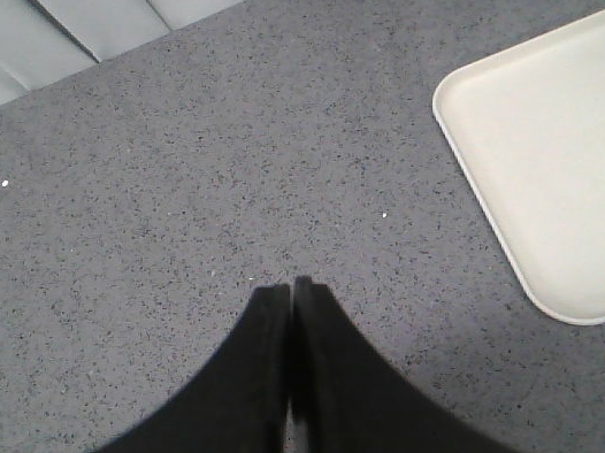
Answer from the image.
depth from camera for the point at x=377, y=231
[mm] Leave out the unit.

426

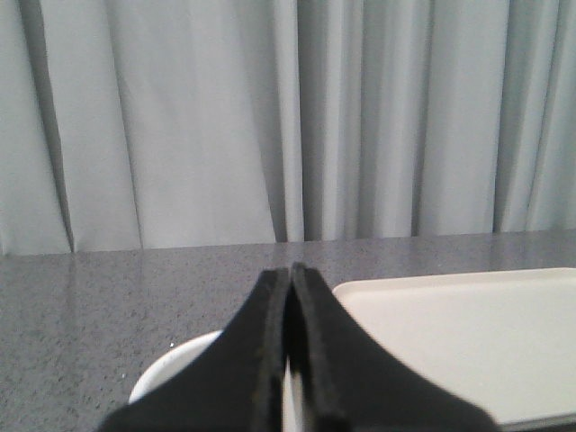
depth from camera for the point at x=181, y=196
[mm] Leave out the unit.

628

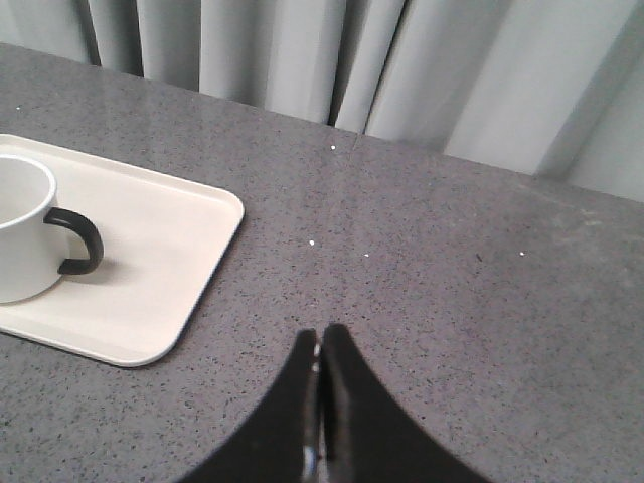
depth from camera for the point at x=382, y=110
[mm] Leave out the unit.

652

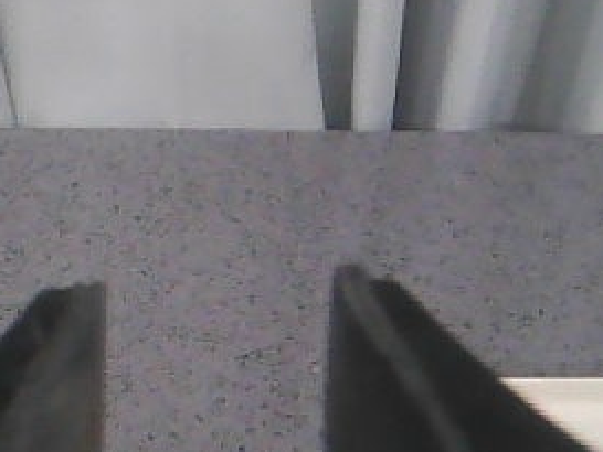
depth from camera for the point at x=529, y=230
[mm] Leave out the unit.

614

